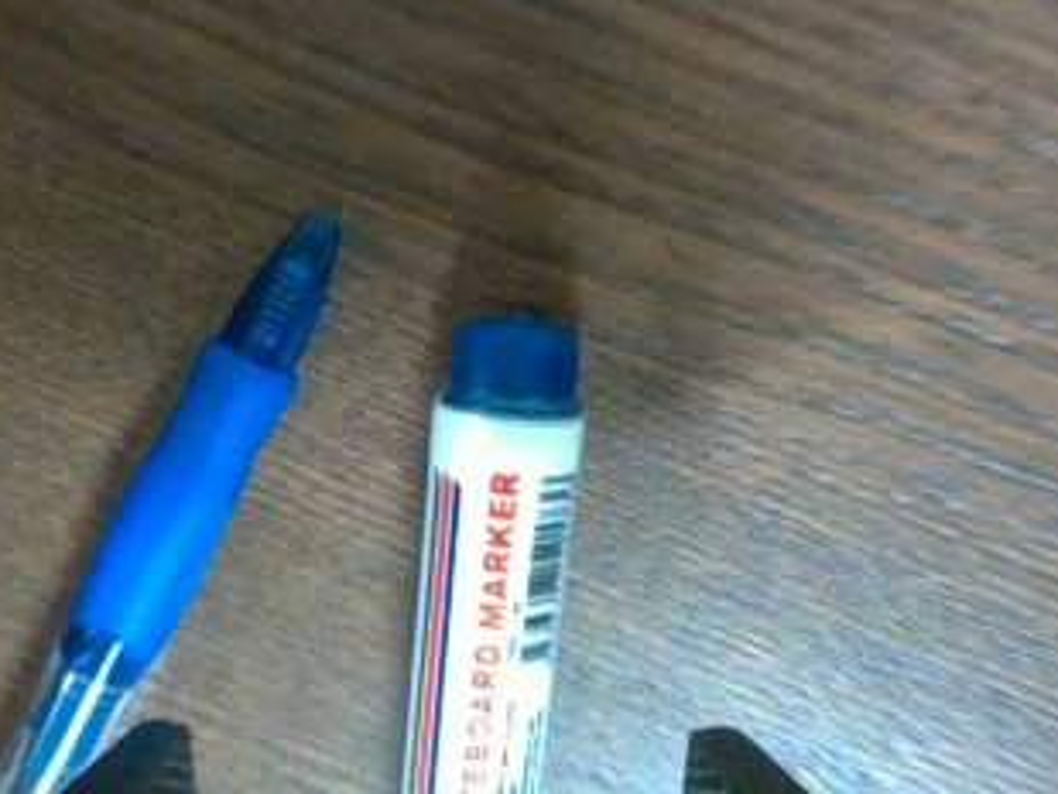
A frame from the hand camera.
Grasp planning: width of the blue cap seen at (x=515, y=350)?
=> About 0.013m.
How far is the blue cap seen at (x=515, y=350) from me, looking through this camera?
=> About 0.112m.
